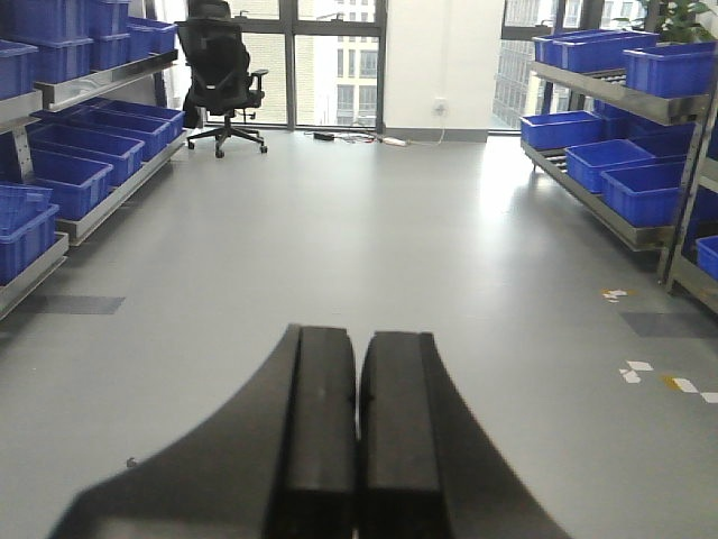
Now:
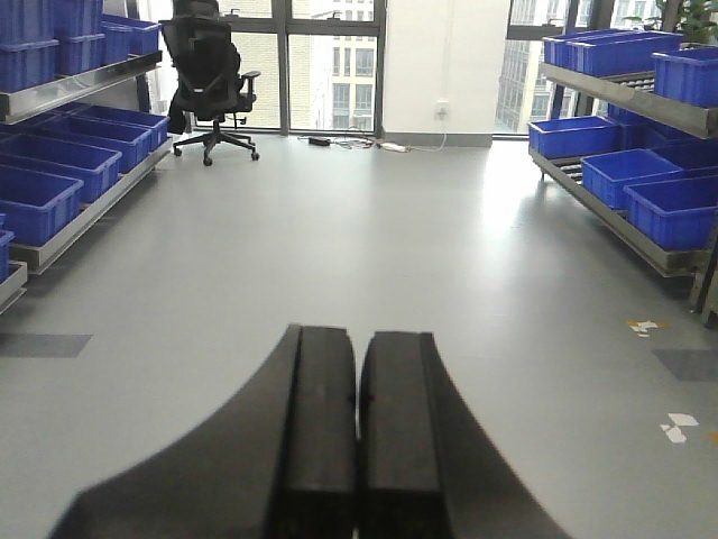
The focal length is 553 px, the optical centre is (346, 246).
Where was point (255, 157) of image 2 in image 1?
[263, 150]
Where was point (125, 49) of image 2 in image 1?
[146, 48]
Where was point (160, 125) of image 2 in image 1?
[177, 118]
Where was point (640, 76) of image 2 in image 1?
[618, 72]
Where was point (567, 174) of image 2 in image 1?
[554, 164]
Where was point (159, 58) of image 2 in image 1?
[175, 57]
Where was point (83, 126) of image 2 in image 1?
[106, 119]
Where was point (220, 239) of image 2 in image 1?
[233, 221]
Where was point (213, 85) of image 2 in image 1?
[224, 82]
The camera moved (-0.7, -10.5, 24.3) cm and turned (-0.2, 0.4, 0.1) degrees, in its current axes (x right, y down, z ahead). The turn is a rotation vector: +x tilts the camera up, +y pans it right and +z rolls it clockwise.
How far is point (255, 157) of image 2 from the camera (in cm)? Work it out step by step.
Match in image 1: (263, 150)
Lens distortion: small
Corrected for the turn = (263, 150) rotated by (0.2, -0.4, -0.1) degrees = (259, 148)
Parallax in y = 148 − 157 = -9 px, too small to triangulate
Depth by eye ≈ 404.2 cm
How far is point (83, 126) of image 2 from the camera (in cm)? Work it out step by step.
Match in image 1: (106, 119)
Lens distortion: small
Corrected for the turn = (106, 119) rotated by (0.2, -0.4, -0.1) degrees = (101, 117)
Parallax in x = 101 − 83 = 18 px
Pixels from centre = 101 − 346 = -245 px
Depth = (focal length × move right − pixels from centre × move ahead) ÷ parallax = (553 × (-0.7) − (-245) × 24.3) ÷ 18 = (-387.1 − (-5953.5)) ÷ 18 = 5566.4 ÷ 18 = 309.2 cm
